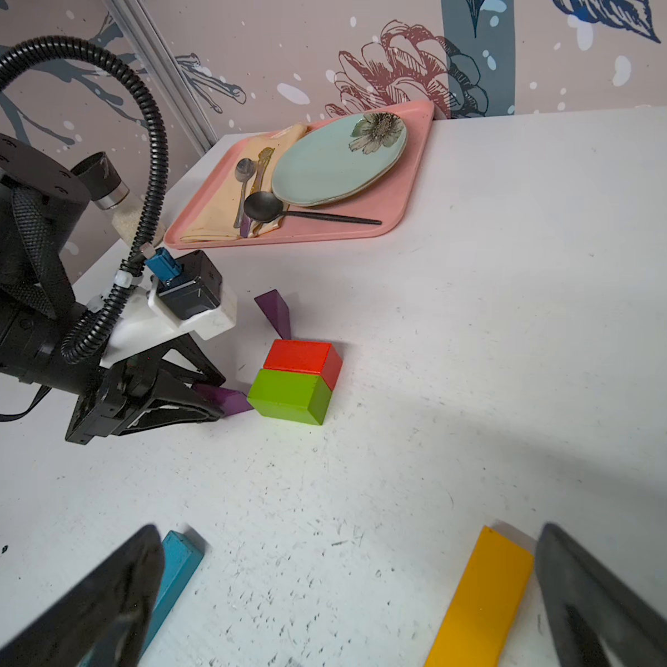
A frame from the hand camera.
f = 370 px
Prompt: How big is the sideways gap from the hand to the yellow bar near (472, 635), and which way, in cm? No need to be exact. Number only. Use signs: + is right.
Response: 6

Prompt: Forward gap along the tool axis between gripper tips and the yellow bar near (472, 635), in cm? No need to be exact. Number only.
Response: 4

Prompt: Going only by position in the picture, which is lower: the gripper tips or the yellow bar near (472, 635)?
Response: the yellow bar near (472, 635)

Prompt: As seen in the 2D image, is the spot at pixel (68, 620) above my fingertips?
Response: no

